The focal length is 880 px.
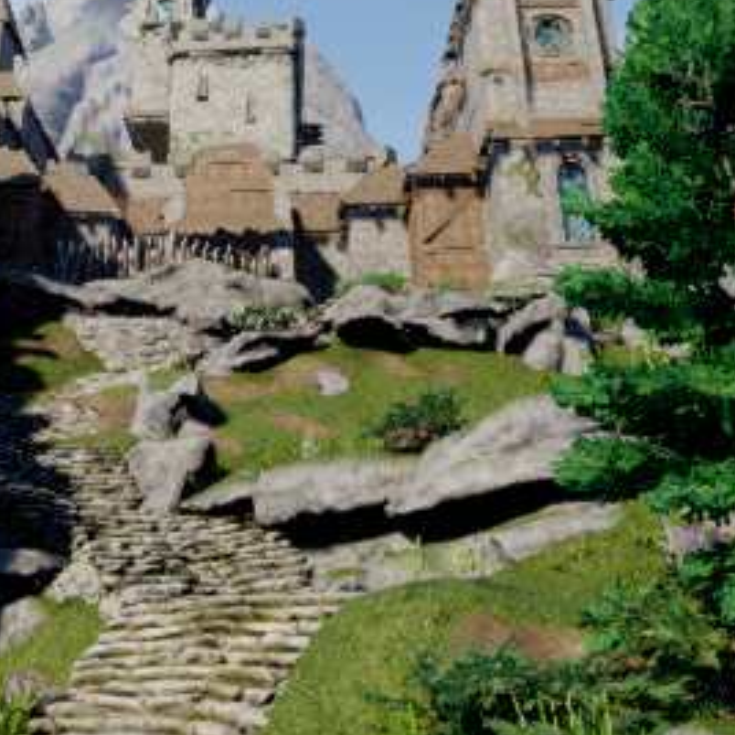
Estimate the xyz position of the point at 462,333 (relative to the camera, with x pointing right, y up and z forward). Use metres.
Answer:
(2.67, 1.21, 27.59)

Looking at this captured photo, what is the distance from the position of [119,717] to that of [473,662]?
497 centimetres

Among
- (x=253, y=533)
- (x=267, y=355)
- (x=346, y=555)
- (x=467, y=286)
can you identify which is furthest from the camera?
(x=467, y=286)

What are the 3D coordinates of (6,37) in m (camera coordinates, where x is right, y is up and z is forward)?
(-23.85, 21.88, 52.95)

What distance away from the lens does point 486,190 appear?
4040 cm

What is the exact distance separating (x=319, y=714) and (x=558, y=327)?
65.2 ft

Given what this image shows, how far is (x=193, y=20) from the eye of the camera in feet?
223

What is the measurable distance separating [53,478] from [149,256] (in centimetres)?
1897

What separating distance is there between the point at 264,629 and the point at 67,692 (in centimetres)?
281

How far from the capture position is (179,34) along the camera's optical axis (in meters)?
68.2

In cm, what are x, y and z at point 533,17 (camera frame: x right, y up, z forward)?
(736, 1613, 4009)

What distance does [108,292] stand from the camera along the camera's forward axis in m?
32.4

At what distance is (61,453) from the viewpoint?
19.9 m

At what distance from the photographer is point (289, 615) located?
12.0 meters

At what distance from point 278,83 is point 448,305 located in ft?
153

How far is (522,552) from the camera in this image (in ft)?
43.6

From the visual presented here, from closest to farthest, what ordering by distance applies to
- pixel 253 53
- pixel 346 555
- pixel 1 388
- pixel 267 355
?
pixel 346 555, pixel 267 355, pixel 1 388, pixel 253 53

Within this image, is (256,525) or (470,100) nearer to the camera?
(256,525)

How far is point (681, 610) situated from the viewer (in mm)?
7657

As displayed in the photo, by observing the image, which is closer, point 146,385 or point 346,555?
point 346,555

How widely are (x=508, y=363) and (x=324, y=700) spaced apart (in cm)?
1849

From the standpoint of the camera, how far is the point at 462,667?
8232 millimetres

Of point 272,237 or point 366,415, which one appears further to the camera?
point 272,237
